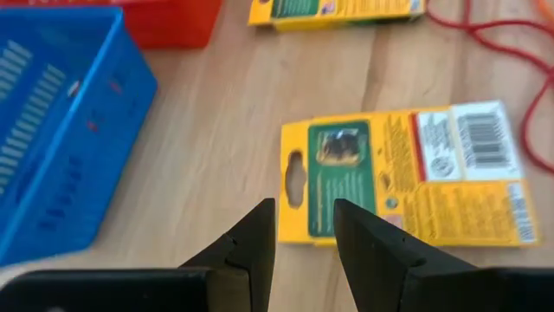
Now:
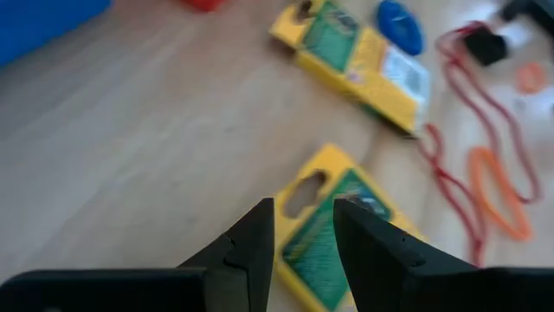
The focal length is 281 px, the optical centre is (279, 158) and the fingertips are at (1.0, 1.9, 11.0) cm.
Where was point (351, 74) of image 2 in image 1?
[323, 8]
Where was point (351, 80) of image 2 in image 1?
[326, 12]
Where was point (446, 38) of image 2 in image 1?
out of view
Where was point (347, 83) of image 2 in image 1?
[324, 17]
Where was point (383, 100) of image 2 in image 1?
[364, 6]
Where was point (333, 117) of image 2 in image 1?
[328, 51]
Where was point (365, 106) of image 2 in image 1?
[353, 22]
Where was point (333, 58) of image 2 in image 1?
[303, 8]
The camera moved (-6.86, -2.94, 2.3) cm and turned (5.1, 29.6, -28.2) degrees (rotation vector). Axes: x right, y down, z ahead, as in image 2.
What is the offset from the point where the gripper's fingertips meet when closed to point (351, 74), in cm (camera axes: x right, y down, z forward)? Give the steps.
Same point in image 1: (323, 8)
Lens distortion: small
With the camera's turn undone = (323, 8) rotated by (-5.1, -29.6, 28.2) degrees = (240, 41)
Disparity in x = 240 - 351 = -111 px
Pixels from centre = 240 - 279 = -39 px
Depth = (focal length * move right - pixels from centre * move ahead) / disparity = (281 * (-6.86) - (-39) * 2.3) / (-111) = (-1927.66 - (-89.7)) / (-111) = -1837.96 / (-111) = 16.6 cm
Right of the camera = (x - centre x) * depth / focal length = (351 - 279) * 16.6 / 281 = 4.3 cm
Down from the camera = (y - centre y) * depth / focal length = (74 - 158) * 16.6 / 281 = -5.0 cm
From the fingertips = (right, down, depth) - fingertips = (4.3, -5.0, 16.6) - (1.0, 1.9, 11.0) = (3.3, -6.9, 5.6) cm
If I closed now, would that point be between the fingertips? no
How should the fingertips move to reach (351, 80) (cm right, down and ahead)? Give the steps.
Same point in image 1: (326, 12)
Lens distortion: small
With the camera's turn undone = (326, 12) rotated by (-5.1, -29.6, 28.2) degrees = (240, 46)
Disparity in x = 240 - 351 = -111 px
Pixels from centre = 240 - 279 = -39 px
Depth = (focal length * move right - pixels from centre * move ahead) / disparity = (281 * (-6.86) - (-39) * 2.3) / (-111) = (-1927.66 - (-89.7)) / (-111) = -1837.96 / (-111) = 16.6 cm
Right of the camera = (x - centre x) * depth / focal length = (351 - 279) * 16.6 / 281 = 4.3 cm
Down from the camera = (y - centre y) * depth / focal length = (80 - 158) * 16.6 / 281 = -4.6 cm
From the fingertips = (right, down, depth) - fingertips = (4.3, -4.6, 16.6) - (1.0, 1.9, 11.0) = (3.3, -6.5, 5.6) cm
If I closed now, would that point be between the fingertips? no
